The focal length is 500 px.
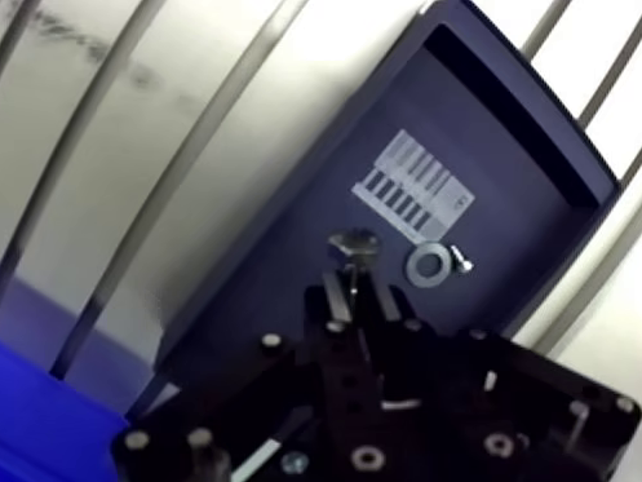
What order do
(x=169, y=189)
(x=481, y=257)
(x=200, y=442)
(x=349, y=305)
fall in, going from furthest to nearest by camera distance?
(x=481, y=257) > (x=169, y=189) > (x=349, y=305) > (x=200, y=442)

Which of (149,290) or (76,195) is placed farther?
(149,290)

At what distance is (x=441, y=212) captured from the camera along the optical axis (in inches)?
8.99

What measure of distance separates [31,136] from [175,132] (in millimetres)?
68

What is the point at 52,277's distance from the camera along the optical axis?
0.22m

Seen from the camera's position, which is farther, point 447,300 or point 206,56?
point 447,300

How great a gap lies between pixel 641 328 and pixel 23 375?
0.38m

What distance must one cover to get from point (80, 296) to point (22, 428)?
74mm

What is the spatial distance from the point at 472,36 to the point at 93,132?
0.17m

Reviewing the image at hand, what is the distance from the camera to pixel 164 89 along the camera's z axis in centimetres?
19.6

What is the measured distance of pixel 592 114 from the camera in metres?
0.23

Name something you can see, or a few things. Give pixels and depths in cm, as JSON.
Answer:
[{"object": "black tray", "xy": [519, 167], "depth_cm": 22.7}, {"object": "washer", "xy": [426, 266], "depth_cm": 23.6}]

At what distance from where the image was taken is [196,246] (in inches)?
8.81

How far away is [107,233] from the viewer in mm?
215

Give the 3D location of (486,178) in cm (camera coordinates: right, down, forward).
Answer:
(7.9, -2.9, 22.6)

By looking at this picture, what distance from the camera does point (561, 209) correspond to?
23.7cm

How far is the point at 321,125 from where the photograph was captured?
0.21 meters

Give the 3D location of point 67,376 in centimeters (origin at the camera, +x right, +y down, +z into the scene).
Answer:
(-13.8, 7.5, 24.0)
